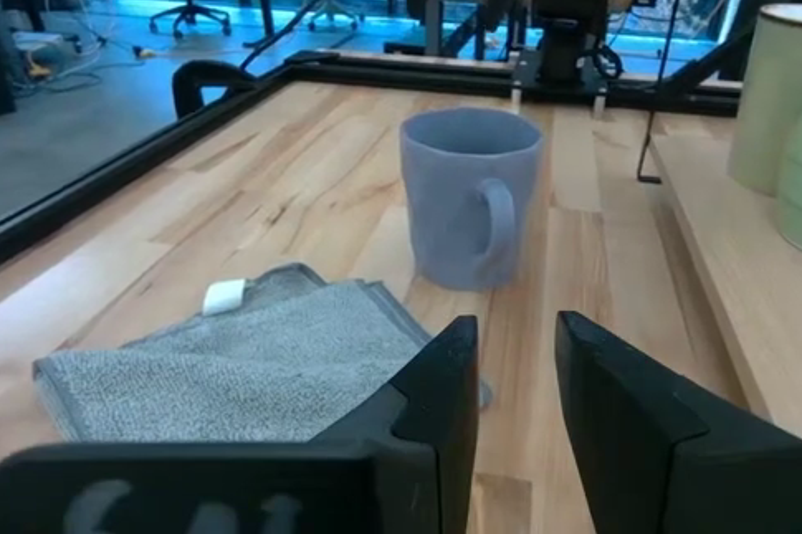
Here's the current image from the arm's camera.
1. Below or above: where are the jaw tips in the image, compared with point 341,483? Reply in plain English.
In the image, the jaw tips are above point 341,483.
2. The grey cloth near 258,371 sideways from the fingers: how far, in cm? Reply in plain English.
10.7 centimetres left or so.
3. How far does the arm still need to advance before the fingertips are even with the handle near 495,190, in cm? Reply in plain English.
19.6 centimetres in the pointing direction.
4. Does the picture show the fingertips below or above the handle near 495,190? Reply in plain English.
The fingertips appear below the handle near 495,190 in the picture.
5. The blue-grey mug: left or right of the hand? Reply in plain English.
left
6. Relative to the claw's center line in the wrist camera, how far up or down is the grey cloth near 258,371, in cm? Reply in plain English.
You need 8.6 centimetres down.
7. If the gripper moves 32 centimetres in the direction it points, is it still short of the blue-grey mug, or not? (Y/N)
N
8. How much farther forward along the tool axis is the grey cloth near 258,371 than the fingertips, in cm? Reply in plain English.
Around 11.8 centimetres to go.
